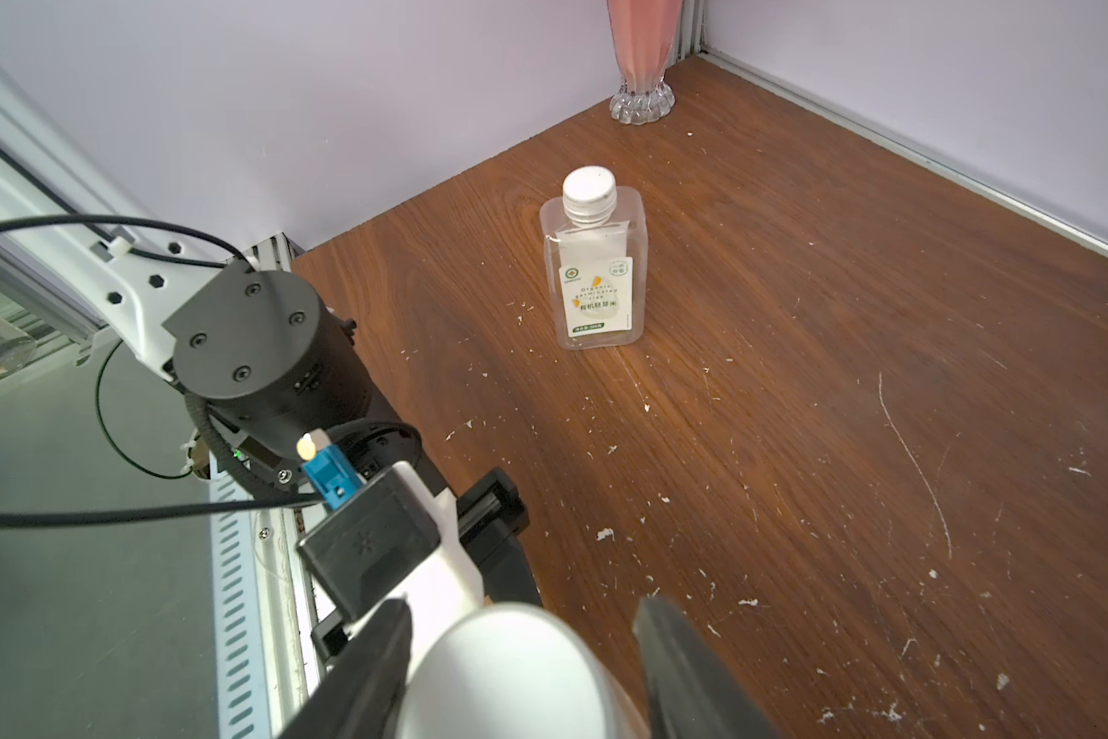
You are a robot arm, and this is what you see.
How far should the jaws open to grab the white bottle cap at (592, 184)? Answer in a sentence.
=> The width across the white bottle cap at (592, 184) works out to 3.9 centimeters.
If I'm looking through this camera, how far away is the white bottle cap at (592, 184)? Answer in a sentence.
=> By my estimate, the white bottle cap at (592, 184) is 33.4 centimeters from the camera.
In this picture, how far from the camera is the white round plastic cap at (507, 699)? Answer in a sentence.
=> The estimated depth of the white round plastic cap at (507, 699) from the camera is 7.4 centimeters.
